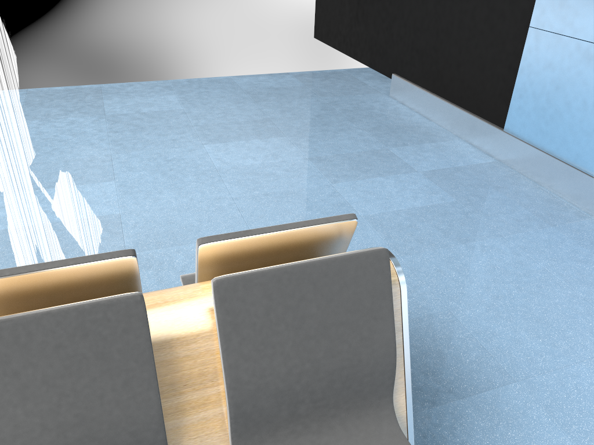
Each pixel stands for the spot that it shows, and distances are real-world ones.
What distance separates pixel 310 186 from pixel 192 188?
0.84 metres

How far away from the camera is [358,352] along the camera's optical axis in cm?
142

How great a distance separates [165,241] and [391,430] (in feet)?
6.29

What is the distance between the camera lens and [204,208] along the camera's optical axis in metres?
3.38

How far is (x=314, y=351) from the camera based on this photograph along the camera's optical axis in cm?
137

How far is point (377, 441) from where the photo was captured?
58.0 inches

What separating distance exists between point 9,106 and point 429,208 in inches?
99.6

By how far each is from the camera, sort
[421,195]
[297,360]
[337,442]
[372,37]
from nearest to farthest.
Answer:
[297,360] → [337,442] → [421,195] → [372,37]

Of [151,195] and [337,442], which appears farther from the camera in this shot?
[151,195]

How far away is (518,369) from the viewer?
225 centimetres

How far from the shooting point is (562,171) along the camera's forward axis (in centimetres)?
365

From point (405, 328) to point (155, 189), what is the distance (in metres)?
2.49

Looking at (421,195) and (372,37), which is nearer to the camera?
(421,195)

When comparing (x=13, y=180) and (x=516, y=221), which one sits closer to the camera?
(x=13, y=180)

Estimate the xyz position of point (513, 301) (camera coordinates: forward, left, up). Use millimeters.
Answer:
(2649, -1113, -408)

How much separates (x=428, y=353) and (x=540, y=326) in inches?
24.5

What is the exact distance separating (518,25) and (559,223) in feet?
6.26

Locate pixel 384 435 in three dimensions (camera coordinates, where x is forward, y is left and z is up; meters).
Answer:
(1.49, -0.25, -0.62)

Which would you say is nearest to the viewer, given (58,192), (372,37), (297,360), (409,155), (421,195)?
(297,360)

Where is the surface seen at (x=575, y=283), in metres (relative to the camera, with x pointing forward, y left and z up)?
(2.81, -1.52, -0.33)

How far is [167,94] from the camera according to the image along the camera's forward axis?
18.1 ft

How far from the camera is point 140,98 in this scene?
535cm

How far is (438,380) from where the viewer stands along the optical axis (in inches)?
85.6
